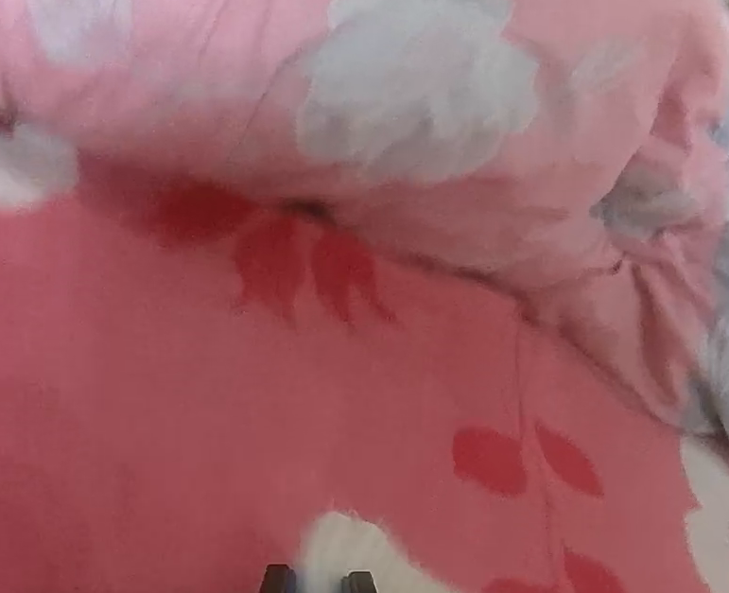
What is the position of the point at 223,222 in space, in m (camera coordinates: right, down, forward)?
(-0.064, -0.035, 0.323)

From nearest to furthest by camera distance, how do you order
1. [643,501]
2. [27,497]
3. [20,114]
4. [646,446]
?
[27,497] < [20,114] < [643,501] < [646,446]

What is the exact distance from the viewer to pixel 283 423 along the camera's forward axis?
240 mm

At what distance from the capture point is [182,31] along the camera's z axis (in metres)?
0.236

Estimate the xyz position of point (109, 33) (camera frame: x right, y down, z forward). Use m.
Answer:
(-0.088, -0.097, 0.233)

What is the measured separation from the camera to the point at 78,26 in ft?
0.753

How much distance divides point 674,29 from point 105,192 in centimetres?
28.0

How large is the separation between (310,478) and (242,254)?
12.3 cm

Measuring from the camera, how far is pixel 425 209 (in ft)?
1.082

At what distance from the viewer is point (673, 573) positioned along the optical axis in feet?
1.063

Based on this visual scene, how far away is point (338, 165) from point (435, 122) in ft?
0.138

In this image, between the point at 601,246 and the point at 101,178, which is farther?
the point at 601,246

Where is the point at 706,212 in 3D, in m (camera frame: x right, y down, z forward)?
(0.211, -0.059, 0.406)

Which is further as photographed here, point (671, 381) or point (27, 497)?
point (671, 381)

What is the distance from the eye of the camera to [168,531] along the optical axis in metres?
0.172

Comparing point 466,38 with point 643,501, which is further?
point 643,501

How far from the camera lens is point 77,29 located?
230mm

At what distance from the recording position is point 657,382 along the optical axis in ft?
1.471

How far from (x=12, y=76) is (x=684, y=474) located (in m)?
0.439

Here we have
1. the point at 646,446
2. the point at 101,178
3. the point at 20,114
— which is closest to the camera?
the point at 20,114

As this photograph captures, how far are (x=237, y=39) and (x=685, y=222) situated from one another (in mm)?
299

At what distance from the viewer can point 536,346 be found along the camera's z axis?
0.422m
